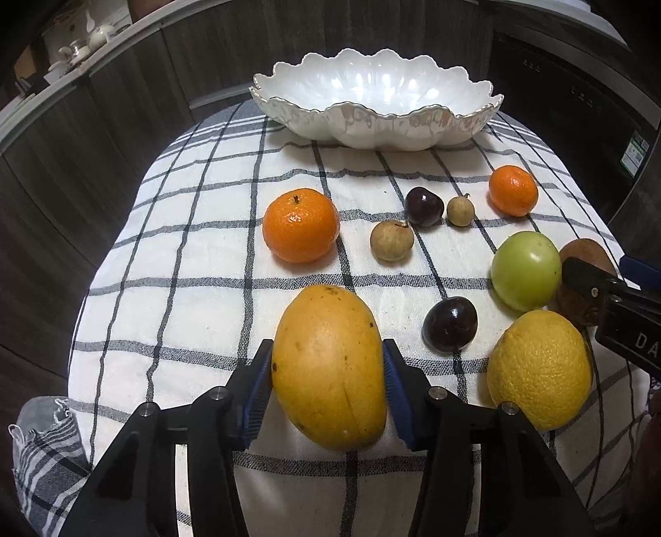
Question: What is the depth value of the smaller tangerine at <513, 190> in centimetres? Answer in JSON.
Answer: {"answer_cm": 15.1}

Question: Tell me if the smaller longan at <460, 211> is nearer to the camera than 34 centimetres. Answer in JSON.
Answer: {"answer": true}

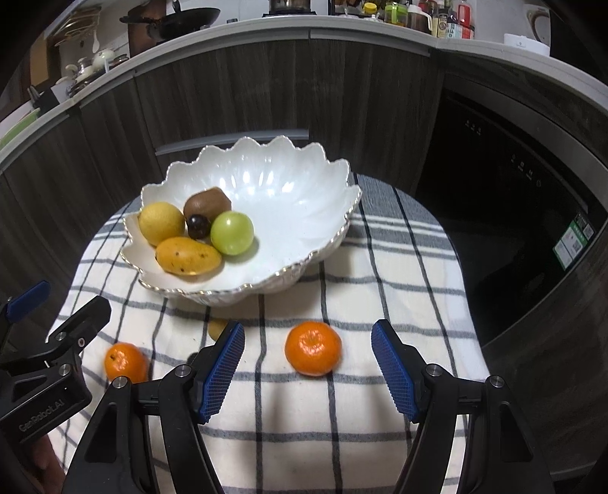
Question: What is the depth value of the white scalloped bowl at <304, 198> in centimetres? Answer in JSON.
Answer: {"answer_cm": 31.6}

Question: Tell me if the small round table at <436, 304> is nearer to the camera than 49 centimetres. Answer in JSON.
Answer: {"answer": true}

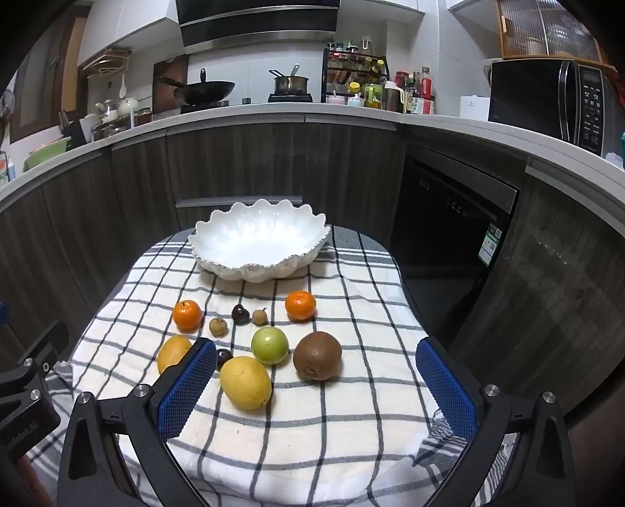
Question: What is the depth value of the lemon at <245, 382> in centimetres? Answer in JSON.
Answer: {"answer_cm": 21.9}

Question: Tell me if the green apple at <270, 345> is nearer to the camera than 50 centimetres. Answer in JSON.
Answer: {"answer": true}

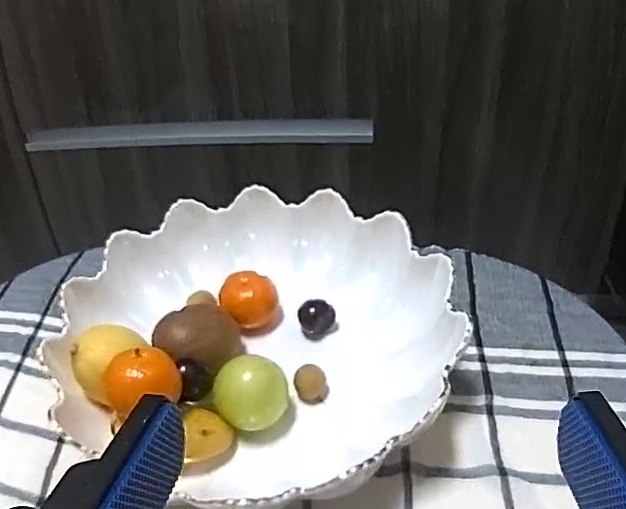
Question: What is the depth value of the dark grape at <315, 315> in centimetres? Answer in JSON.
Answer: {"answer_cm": 44.0}

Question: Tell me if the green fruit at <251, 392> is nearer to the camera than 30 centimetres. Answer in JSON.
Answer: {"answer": false}

